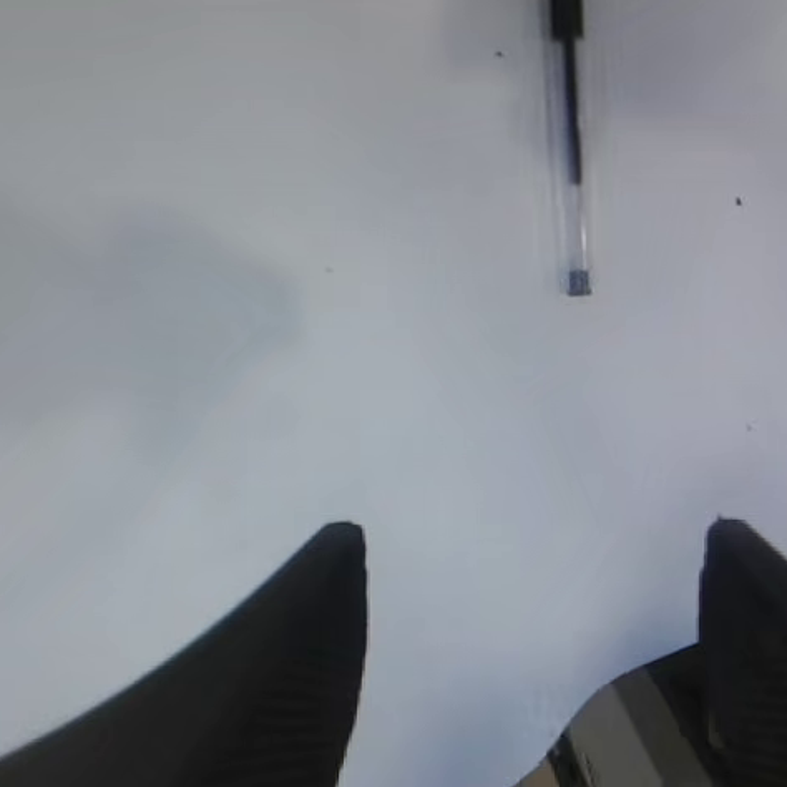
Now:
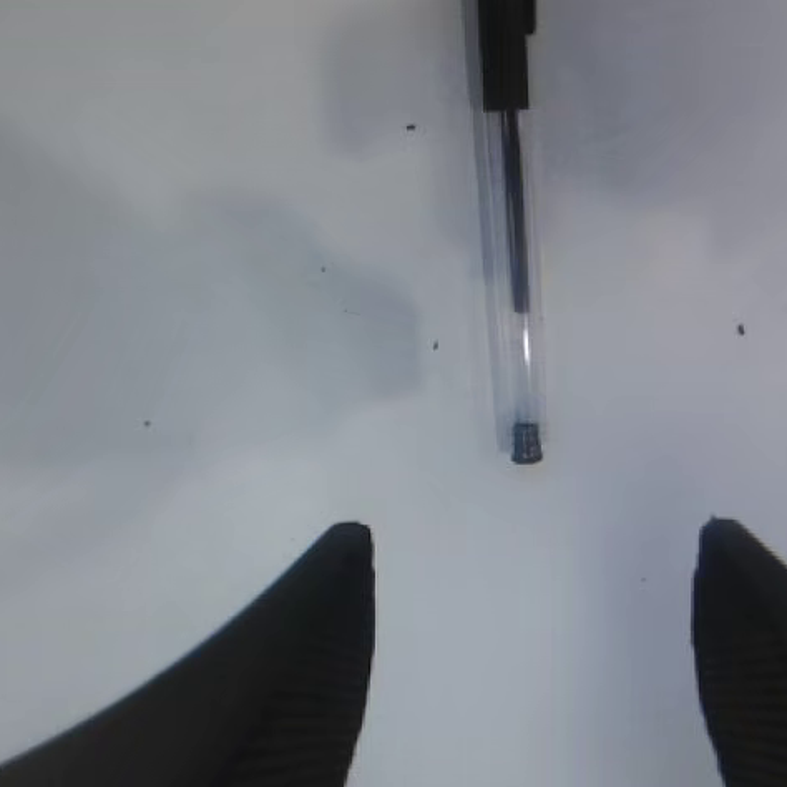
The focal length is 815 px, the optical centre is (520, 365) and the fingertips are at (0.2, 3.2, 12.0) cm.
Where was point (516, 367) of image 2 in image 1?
[573, 228]
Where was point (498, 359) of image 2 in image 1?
[559, 220]
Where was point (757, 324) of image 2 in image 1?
[752, 198]
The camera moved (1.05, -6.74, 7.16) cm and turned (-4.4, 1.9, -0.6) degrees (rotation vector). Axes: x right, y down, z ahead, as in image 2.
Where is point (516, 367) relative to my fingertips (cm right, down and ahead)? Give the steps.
Match in image 1: (573, 228)
Lens distortion: small
Without the rotation = (573, 228) rotated by (4.4, -1.9, 0.6) degrees = (548, 163)
Shift in y = 163 − 367 = -204 px
Pixels from centre = 163 − 365 = -202 px
Depth = (focal length × move down − pixels from centre × move ahead) / shift = (815 × (-6.74) − (-202) × 7.16) / (-204) = (-5493.1 − (-1446.32)) / (-204) = -4046.78 / (-204) = 19.8 cm
Right of the camera = (x − centre x) × depth / focal length = (516 − 520) × 19.8 / 815 = -0.1 cm
Down from the camera = (y − centre y) × depth / focal length = (367 − 365) × 19.8 / 815 = 0.0 cm
From the fingertips = (right, down, depth) − fingertips = (-0.1, 0.0, 19.8) − (0.2, 3.2, 12.0) = (-0.3, -3.2, 7.8) cm
Would closing now pinch that exact spot? no
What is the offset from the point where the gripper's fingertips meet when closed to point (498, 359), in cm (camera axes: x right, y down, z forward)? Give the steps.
Match in image 1: (559, 220)
Lens distortion: small
Without the rotation = (559, 220) rotated by (4.4, -1.9, 0.6) degrees = (534, 155)
Shift in y = 155 − 359 = -204 px
Pixels from centre = 155 − 365 = -210 px
Depth = (focal length × move down − pixels from centre × move ahead) / shift = (815 × (-6.74) − (-210) × 7.16) / (-204) = (-5493.1 − (-1503.6)) / (-204) = -3989.5 / (-204) = 19.6 cm
Right of the camera = (x − centre x) × depth / focal length = (498 − 520) × 19.6 / 815 = -0.5 cm
Down from the camera = (y − centre y) × depth / focal length = (359 − 365) × 19.6 / 815 = -0.1 cm
From the fingertips = (right, down, depth) − fingertips = (-0.5, -0.1, 19.6) − (0.2, 3.2, 12.0) = (-0.7, -3.3, 7.6) cm
Would closing now pinch that exact spot? no
